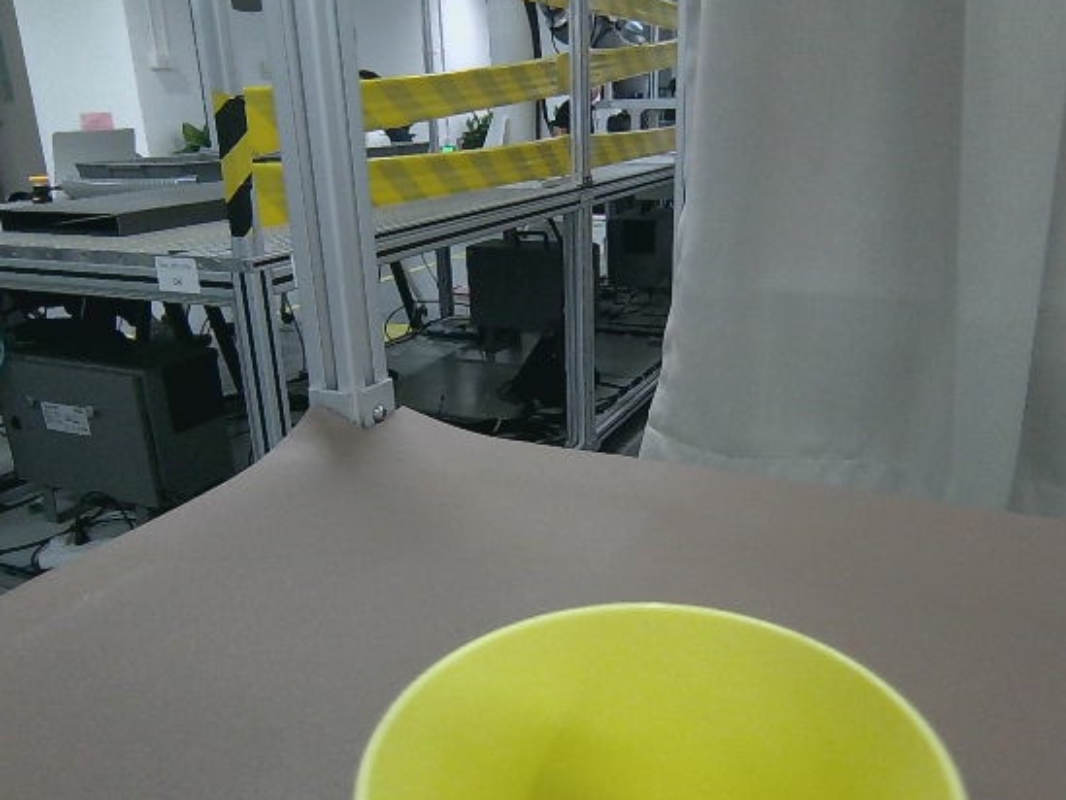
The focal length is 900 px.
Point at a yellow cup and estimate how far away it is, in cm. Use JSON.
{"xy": [616, 748], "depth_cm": 16.1}
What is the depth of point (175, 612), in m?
0.335
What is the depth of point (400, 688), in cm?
28.8
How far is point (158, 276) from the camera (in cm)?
133.0
